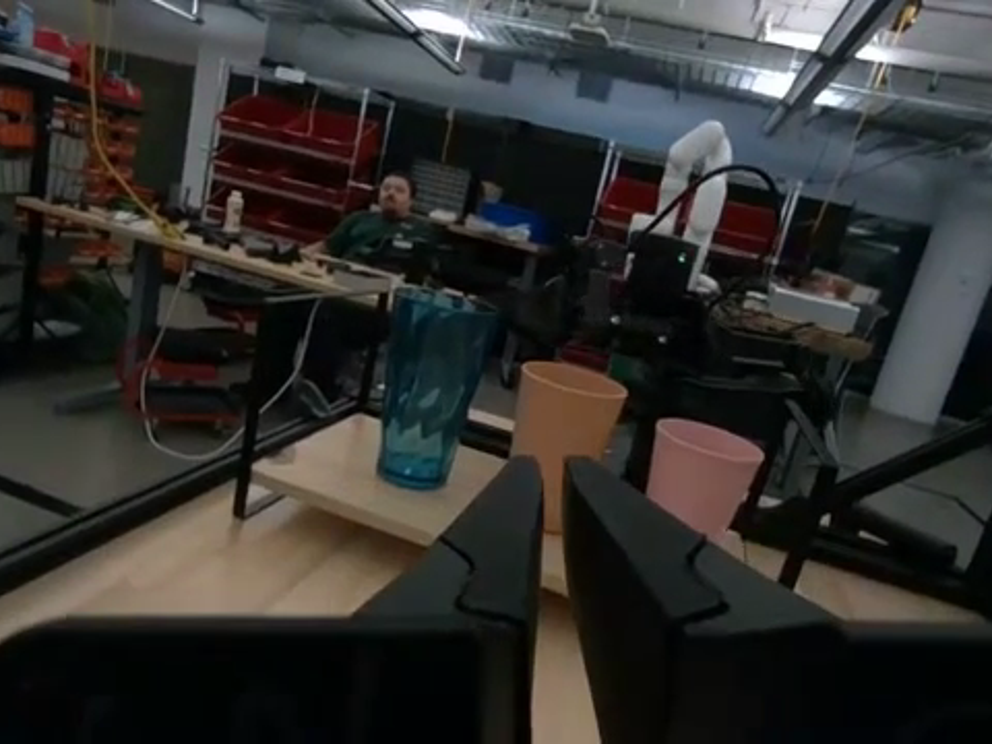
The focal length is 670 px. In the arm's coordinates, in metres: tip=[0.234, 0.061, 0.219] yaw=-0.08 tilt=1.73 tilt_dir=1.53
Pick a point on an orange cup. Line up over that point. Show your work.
Orange cup: pixel (571, 399)
Going straight down, the gripper lands: below the picture
Gap right in the picture: about 0.057 m
Gap up in the picture: about 0.384 m
Picture right, in the arm's axes = (cos(yaw), sin(yaw)) = (cos(-0.08), sin(-0.08)) = (0.997, -0.080)
Picture up, in the arm's axes = (-sin(yaw), cos(yaw)) = (0.080, 0.997)
Move = gap right * picture right + gap up * picture up = 0.057 * (0.997, -0.080) + 0.384 * (0.080, 0.997) = (0.088, 0.378) m
Target = tip + move = (0.234, 0.061) + (0.088, 0.378) = (0.322, 0.439) m
Length of the move = sqrt(0.088^2 + 0.378^2) = 0.388 m
Lined up before the move (within 0.02 m)? 0.388 >= 0.02, so no
